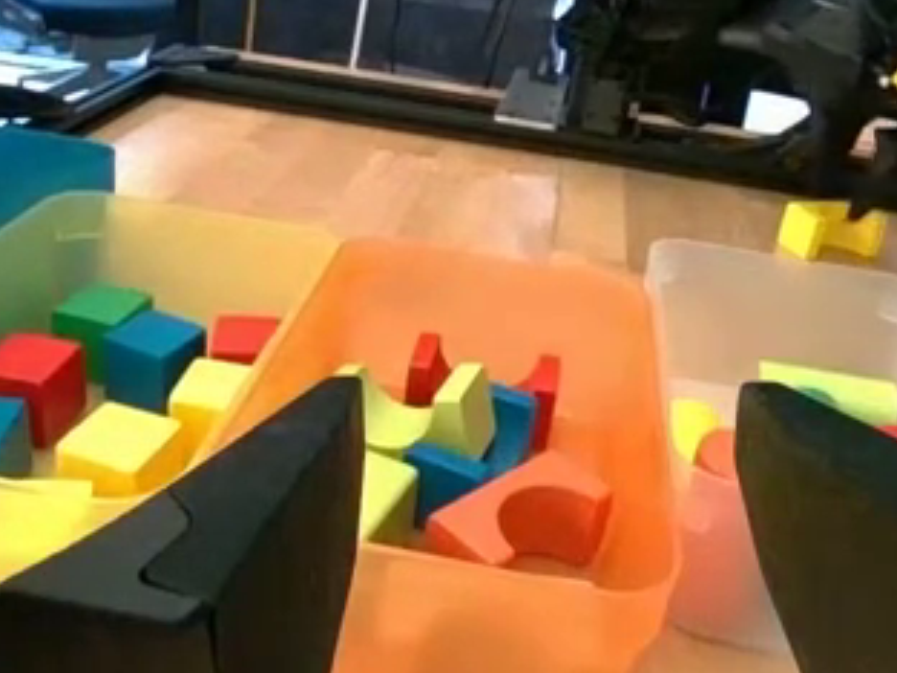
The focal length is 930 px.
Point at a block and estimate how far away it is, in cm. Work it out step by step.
Location: (826, 234)
Edge pixels: (778, 229), (884, 234)
Span in the image = √((884 − 778)² + (234 − 229)²) = 106 px
Real span ≈ 7.1 cm
Depth = focal length × real span ÷ span in the image = 930 × 7.1 ÷ 106 = 62.3 cm
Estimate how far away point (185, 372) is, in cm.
34.6
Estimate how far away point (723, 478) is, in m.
0.28
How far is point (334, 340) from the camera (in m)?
0.38
